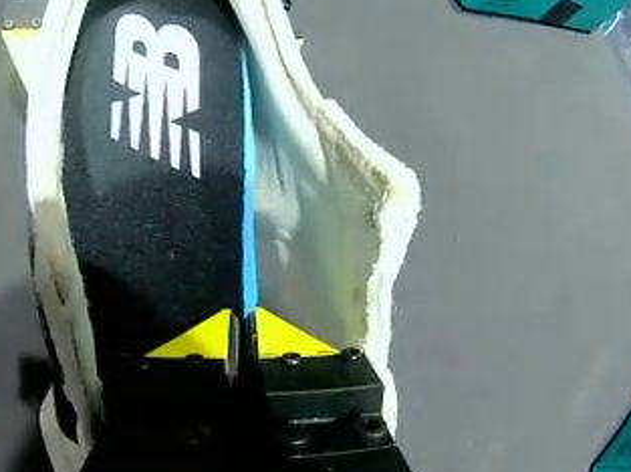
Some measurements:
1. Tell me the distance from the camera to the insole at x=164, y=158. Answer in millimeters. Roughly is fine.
112 millimeters
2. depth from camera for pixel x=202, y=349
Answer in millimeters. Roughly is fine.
95 millimeters
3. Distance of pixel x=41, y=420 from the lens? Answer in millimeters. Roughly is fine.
130 millimeters
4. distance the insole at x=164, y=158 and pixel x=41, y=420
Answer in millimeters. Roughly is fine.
116 millimeters
